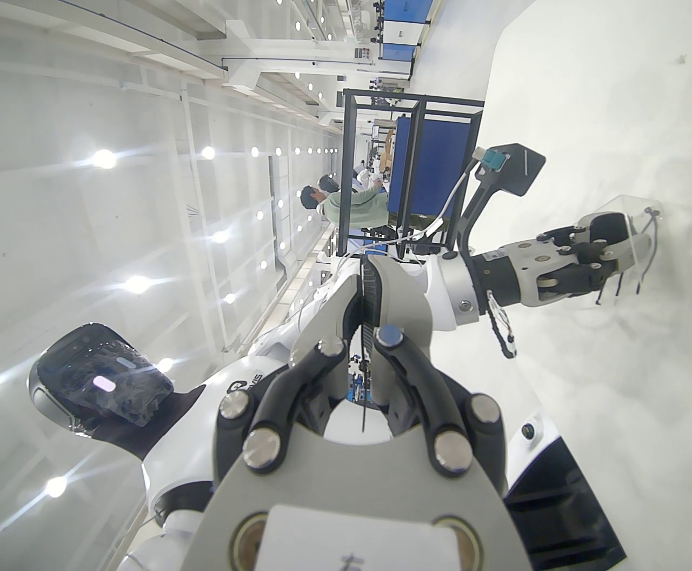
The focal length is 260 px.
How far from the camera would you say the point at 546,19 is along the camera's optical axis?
386 millimetres

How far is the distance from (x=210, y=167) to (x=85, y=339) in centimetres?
466.9

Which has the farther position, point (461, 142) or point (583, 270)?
point (461, 142)

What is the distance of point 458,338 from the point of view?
2.280m

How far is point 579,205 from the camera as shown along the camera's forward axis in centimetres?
31.4

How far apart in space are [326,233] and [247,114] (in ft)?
10.872

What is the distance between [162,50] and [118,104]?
33.69 inches

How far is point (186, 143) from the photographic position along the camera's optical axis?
3.742 meters

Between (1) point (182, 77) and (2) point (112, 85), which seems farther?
(1) point (182, 77)

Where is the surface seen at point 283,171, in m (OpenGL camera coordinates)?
(-1.686, 2.522, -6.245)

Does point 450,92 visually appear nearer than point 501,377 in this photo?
No

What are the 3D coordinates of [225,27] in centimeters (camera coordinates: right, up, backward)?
(-203.1, 391.8, -377.4)

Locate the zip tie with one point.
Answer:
(364, 402)

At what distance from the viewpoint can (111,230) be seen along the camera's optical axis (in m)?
2.876

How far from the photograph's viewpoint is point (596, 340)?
0.274m

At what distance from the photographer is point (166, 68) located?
328.1 centimetres

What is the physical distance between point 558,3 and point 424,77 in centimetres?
546.2

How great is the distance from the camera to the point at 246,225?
5309 mm
